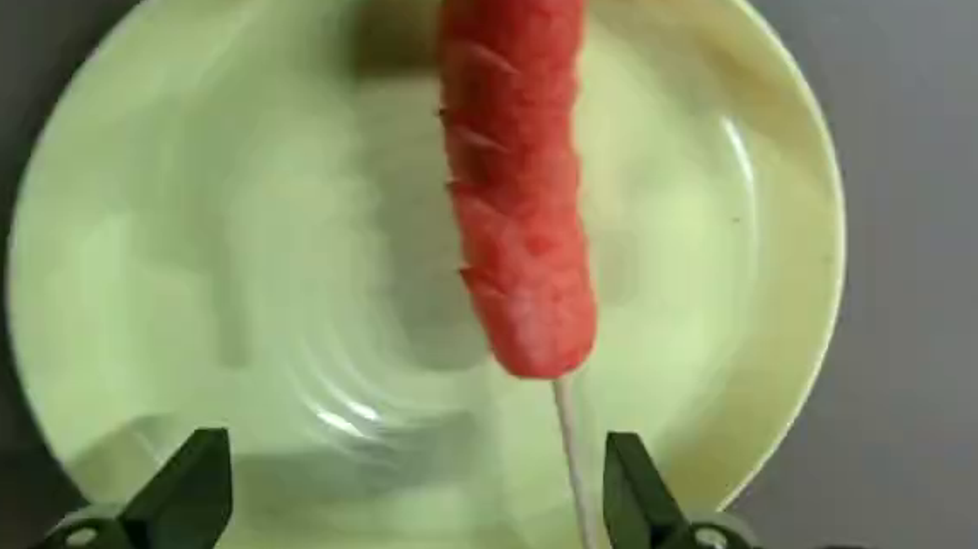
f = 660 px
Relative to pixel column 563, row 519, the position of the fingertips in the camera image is higher.
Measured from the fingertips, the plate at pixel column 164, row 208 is 3 inches away.
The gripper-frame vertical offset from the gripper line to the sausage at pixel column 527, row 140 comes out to 3 inches up.
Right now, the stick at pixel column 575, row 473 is 2 inches from the gripper tips.
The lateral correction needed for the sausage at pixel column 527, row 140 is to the right.
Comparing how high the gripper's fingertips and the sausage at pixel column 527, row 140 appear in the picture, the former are lower.
